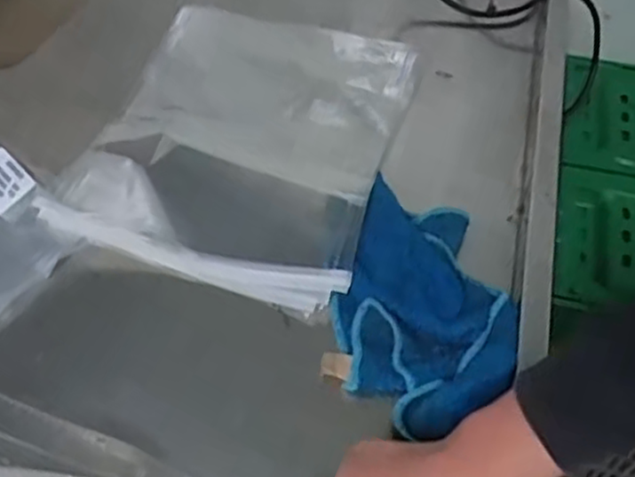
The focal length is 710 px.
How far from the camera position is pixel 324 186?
0.61 meters

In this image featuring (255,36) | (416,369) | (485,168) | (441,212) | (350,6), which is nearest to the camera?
(416,369)

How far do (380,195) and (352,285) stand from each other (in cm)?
10.0

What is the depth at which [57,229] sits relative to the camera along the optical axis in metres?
0.57

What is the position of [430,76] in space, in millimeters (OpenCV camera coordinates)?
(117, -167, 734)

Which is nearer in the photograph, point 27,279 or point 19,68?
point 27,279

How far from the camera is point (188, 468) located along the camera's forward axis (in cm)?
47.7

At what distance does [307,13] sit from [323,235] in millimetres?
389

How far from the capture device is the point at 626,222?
0.80 metres

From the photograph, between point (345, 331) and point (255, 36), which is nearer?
point (345, 331)

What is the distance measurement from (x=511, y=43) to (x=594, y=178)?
18.6 cm

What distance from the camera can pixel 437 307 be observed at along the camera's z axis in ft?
1.75

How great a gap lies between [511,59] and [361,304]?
401 millimetres

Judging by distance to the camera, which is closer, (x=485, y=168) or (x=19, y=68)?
(x=485, y=168)

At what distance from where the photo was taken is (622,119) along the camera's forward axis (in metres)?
0.89

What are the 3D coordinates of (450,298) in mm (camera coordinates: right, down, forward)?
(101, 45, 541)

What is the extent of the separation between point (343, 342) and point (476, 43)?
0.43 metres

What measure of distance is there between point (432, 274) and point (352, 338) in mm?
81

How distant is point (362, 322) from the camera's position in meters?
0.53

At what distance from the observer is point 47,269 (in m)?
0.56

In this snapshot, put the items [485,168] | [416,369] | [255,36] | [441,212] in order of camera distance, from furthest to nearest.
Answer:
[255,36] > [485,168] > [441,212] > [416,369]

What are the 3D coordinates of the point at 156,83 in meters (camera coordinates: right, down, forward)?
(-0.162, -0.156, 0.706)

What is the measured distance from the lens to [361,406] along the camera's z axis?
1.689 ft
